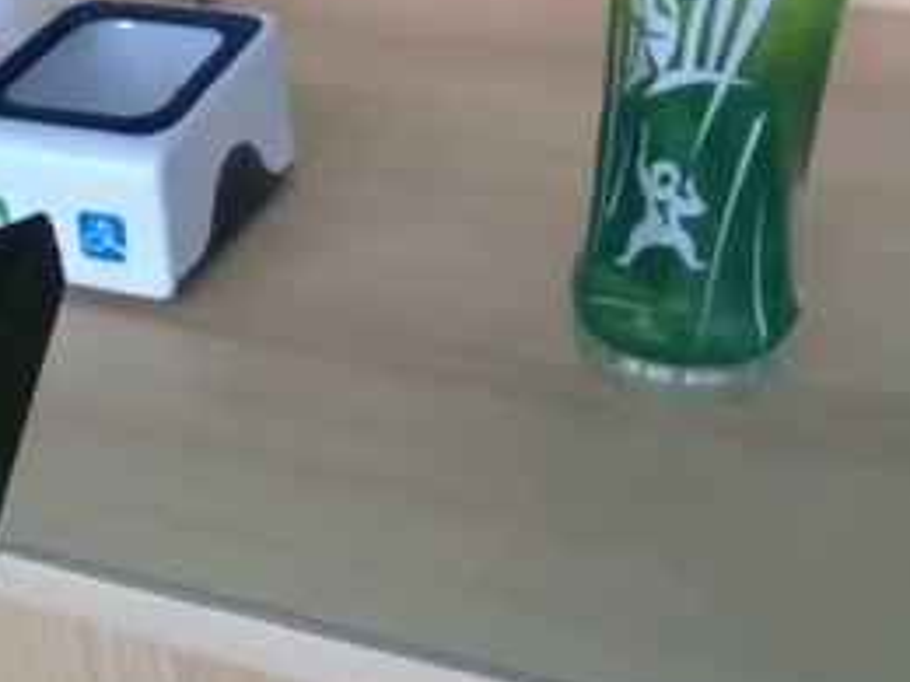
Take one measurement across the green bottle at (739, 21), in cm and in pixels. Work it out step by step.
Real span ≈ 5.6 cm
Opposite edges: (610, 10), (837, 30)
Span in pixels = √((837 − 610)² + (30 − 10)²) = 228 px
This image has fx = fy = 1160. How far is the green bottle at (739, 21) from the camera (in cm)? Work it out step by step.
Distance from the camera = focal length × real span ÷ span in pixels = 1160 × 5.6 ÷ 228 = 28.5 cm
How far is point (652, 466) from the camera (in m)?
0.323
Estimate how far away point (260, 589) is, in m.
0.291
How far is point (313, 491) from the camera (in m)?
0.319
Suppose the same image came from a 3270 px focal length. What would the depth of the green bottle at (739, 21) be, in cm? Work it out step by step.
Distance from the camera = focal length × real span ÷ span in pixels = 3270 × 5.6 ÷ 228 = 80.3 cm
